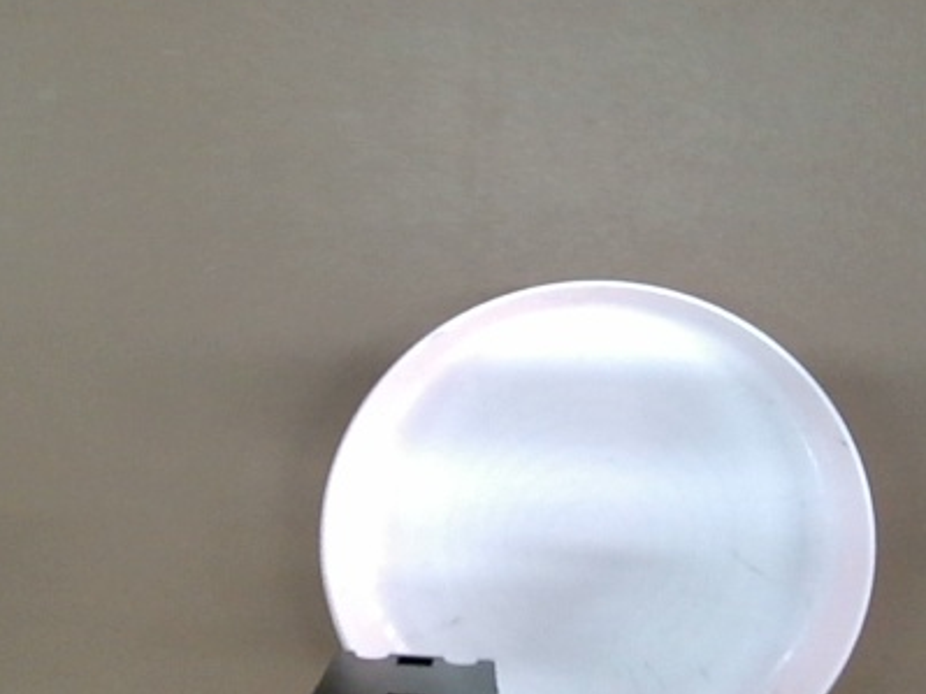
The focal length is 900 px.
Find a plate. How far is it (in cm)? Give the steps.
Position in the image: (597, 488)
Edge pixels: (392, 368), (825, 692)
Span in pixels = sqrt((825 - 392)**2 + (692 - 368)**2) = 541 px
Physical span ~ 18.4 cm
Depth = focal length * physical span / span in pixels = 900 * 18.4 / 541 = 30.6 cm
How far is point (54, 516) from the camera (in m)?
0.346
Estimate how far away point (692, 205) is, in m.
0.293
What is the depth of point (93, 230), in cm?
32.0
